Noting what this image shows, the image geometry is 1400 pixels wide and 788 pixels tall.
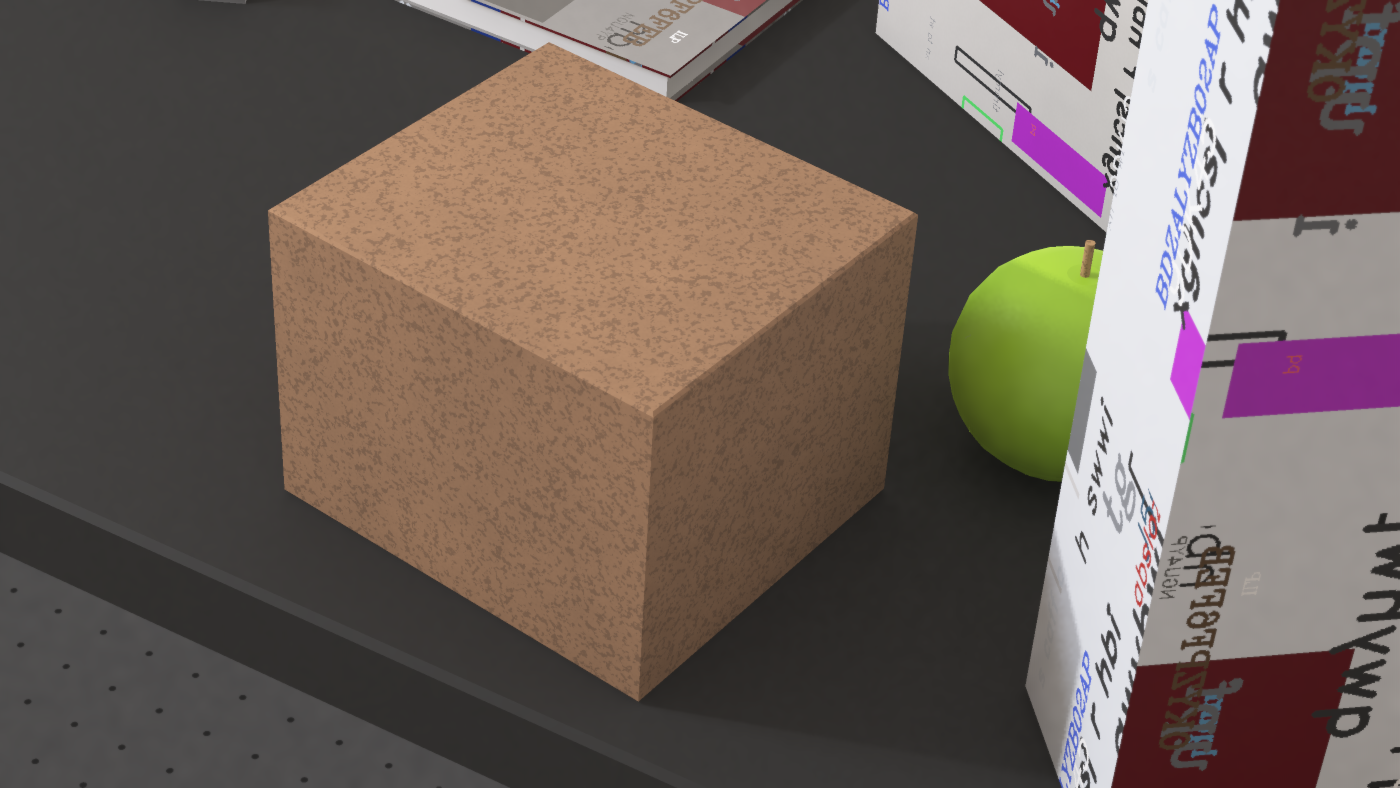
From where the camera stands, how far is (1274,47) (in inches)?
18.55

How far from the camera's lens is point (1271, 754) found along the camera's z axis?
59.1 centimetres

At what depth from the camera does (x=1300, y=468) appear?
53.7 cm

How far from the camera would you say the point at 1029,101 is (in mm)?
820

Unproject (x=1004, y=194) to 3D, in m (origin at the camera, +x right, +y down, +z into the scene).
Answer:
(0.093, -0.061, 0.819)

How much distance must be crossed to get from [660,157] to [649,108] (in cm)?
2.2

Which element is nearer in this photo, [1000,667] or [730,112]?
[1000,667]

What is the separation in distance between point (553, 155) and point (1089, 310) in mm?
141

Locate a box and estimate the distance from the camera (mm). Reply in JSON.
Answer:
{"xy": [589, 358], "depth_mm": 601}

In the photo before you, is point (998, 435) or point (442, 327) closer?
point (442, 327)

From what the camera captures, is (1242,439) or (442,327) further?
(442,327)

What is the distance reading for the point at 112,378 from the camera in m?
0.728

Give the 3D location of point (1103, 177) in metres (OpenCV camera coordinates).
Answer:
(0.120, -0.064, 0.797)

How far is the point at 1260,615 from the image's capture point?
1.845 feet

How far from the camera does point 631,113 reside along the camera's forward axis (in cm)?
67.9

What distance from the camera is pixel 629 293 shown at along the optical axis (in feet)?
2.035

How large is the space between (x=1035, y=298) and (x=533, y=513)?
0.145 meters

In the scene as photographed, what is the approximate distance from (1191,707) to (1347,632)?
0.037 metres
